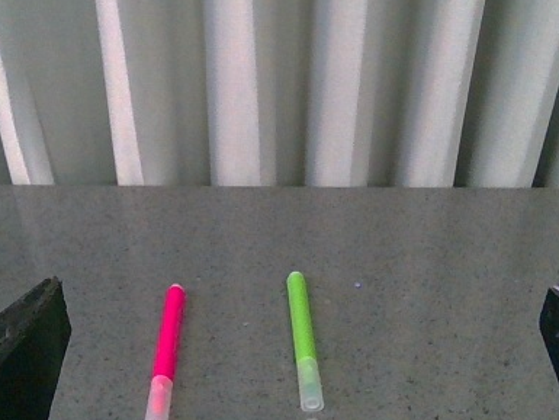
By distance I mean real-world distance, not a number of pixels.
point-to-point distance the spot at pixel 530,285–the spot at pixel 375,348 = 170mm.
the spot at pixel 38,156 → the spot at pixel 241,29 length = 281mm.
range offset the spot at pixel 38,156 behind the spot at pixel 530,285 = 119mm.
